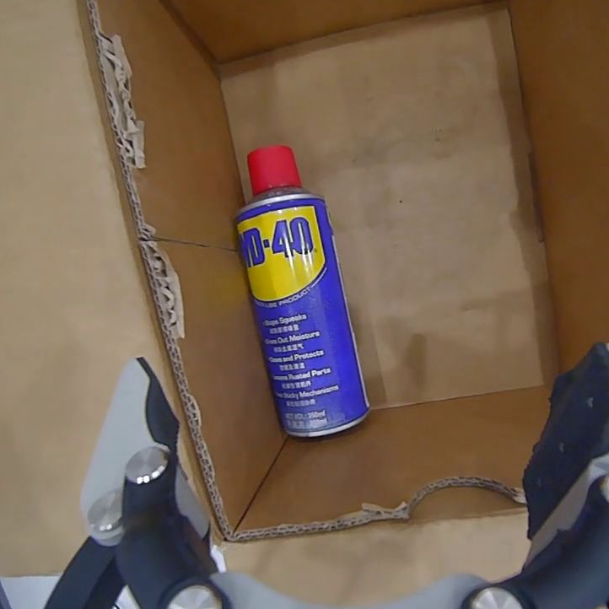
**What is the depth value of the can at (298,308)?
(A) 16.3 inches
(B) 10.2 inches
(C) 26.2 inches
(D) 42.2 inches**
(B)

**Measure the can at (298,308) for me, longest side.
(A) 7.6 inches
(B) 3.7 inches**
(A)

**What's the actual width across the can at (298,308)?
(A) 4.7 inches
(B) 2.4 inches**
(B)

